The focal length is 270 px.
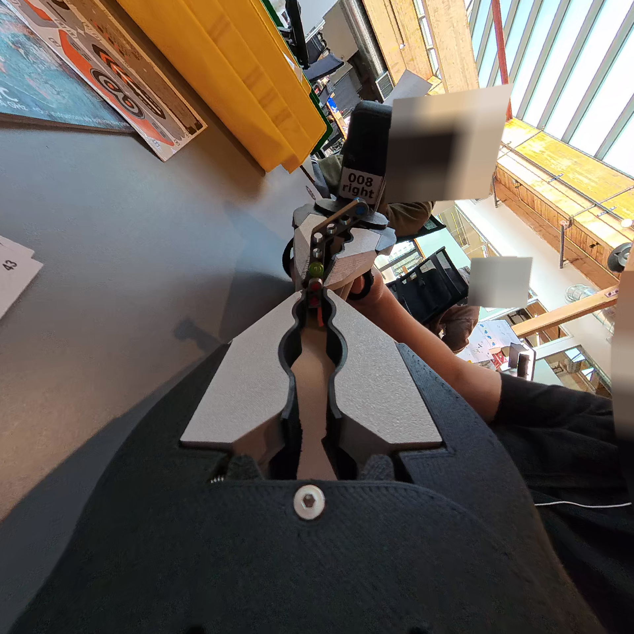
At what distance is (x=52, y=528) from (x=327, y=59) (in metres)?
2.68

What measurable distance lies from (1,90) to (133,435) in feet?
0.57

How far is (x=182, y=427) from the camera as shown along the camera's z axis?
0.223 ft

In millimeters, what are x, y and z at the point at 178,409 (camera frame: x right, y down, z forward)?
(-38, 25, 72)

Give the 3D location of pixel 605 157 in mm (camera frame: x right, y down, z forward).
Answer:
(4824, -2679, 4453)

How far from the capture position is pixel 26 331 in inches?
3.69

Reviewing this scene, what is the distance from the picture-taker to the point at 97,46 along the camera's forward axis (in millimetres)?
195

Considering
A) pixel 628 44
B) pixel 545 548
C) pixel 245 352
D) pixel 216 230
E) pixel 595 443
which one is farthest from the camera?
pixel 628 44

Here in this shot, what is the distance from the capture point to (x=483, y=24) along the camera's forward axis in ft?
16.33

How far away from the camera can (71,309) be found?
108 millimetres

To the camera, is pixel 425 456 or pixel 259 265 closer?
pixel 425 456

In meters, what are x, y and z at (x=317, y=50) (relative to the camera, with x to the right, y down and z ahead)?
(0.011, -3.681, 3.672)

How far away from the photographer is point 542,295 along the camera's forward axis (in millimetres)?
4660

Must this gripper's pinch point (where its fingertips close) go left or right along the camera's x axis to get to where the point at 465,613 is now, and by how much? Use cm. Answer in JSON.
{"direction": "right", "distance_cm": 2.2}

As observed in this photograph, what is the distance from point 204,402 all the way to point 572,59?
7561 millimetres

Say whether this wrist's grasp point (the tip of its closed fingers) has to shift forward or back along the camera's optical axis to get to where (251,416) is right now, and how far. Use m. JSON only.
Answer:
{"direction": "back", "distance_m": 0.082}

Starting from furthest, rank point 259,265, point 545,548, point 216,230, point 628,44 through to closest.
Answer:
1. point 628,44
2. point 259,265
3. point 216,230
4. point 545,548

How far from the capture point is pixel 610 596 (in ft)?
0.74

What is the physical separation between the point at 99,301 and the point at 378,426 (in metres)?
0.13

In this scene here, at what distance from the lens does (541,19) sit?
463.0 centimetres

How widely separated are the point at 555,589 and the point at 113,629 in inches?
2.65

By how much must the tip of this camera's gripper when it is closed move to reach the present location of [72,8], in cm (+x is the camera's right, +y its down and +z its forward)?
(-17.5, -20.7, 3.8)

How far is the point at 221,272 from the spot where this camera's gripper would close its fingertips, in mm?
87

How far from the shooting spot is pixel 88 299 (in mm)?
115

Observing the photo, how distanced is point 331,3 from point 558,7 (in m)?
4.59

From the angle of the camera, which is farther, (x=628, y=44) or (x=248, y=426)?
(x=628, y=44)

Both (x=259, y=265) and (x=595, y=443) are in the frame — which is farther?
(x=595, y=443)
